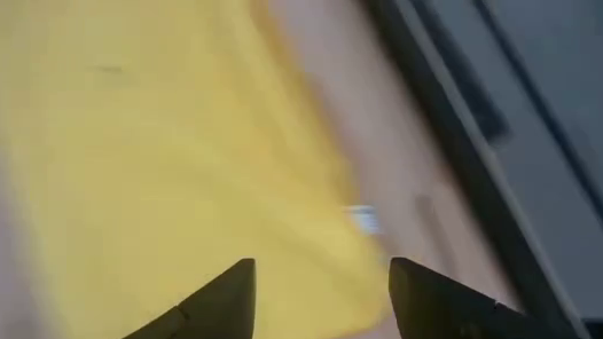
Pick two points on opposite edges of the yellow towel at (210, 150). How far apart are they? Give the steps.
Actual size ~ 19.5 cm
Endpoints: (20, 215), (317, 114)
Size in the image = sqrt((317 - 20)**2 + (215 - 114)**2) = 314 px
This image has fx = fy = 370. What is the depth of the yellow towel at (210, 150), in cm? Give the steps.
Depth = focal length * actual size / size in the image = 370 * 19.5 / 314 = 23.0 cm
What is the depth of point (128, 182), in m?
0.22
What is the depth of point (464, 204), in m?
0.28
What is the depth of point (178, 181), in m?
0.23
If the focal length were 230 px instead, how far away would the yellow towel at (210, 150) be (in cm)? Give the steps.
Depth = focal length * actual size / size in the image = 230 * 19.5 / 314 = 14.3 cm
